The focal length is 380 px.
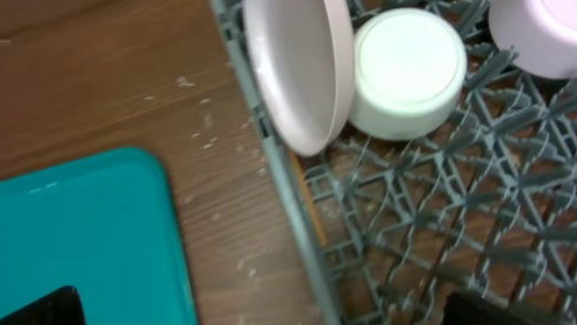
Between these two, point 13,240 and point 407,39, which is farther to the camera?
point 13,240

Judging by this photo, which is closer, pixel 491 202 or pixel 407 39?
pixel 407 39

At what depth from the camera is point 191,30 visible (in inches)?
17.80

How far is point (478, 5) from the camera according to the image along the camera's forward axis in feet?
1.137

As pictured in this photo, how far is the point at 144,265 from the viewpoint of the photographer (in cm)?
40.4

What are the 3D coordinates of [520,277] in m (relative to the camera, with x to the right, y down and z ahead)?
(0.220, 0.110, 0.371)

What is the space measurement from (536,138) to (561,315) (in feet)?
0.540

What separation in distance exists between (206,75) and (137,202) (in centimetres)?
16.7

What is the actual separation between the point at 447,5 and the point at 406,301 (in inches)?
12.20

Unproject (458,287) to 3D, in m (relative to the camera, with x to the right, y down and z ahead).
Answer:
(0.165, 0.121, 0.374)

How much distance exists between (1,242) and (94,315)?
0.484ft

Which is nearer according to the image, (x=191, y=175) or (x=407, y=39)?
(x=407, y=39)

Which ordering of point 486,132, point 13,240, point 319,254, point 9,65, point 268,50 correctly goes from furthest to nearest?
point 9,65 → point 13,240 → point 486,132 → point 268,50 → point 319,254

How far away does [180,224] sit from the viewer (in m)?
0.410

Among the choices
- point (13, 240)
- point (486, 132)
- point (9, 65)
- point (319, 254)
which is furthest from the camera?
point (9, 65)

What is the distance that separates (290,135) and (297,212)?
8.1 centimetres

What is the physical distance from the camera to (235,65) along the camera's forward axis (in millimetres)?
332

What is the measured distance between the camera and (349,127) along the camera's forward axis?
408 millimetres

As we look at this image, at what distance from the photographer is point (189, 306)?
388mm

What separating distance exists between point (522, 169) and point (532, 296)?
120 millimetres

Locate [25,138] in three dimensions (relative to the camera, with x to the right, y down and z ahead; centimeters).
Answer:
(-32.7, -3.1, 44.4)

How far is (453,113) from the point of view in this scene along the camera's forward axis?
1.282ft

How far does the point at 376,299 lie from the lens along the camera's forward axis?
1.223 ft
